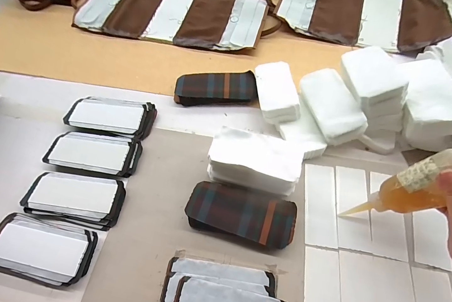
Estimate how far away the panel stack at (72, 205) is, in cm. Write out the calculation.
Endpoints: (29, 188), (121, 209)
Actual size ≈ 17.0 cm
Apparent size = √((121 - 29)² + (209 - 188)²) = 94 px
Focal length ≈ 250 px
Depth = focal length · actual size / apparent size = 250 · 17.0 / 94 = 45.2 cm
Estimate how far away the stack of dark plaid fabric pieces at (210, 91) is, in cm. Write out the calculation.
Endpoints: (174, 91), (256, 87)
Actual size ≈ 18.2 cm
Apparent size = √((256 - 174)² + (91 - 87)²) = 82 px
Depth = focal length · actual size / apparent size = 250 · 18.2 / 82 = 55.5 cm
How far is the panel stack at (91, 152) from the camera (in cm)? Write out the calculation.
Endpoints: (51, 145), (138, 160)
Actual size ≈ 17.5 cm
Apparent size = √((138 - 51)² + (160 - 145)²) = 88 px
Depth = focal length · actual size / apparent size = 250 · 17.5 / 88 = 49.7 cm
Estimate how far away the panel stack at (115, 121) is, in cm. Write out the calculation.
Endpoints: (70, 107), (153, 123)
Actual size ≈ 18.2 cm
Apparent size = √((153 - 70)² + (123 - 107)²) = 85 px
Depth = focal length · actual size / apparent size = 250 · 18.2 / 85 = 53.5 cm
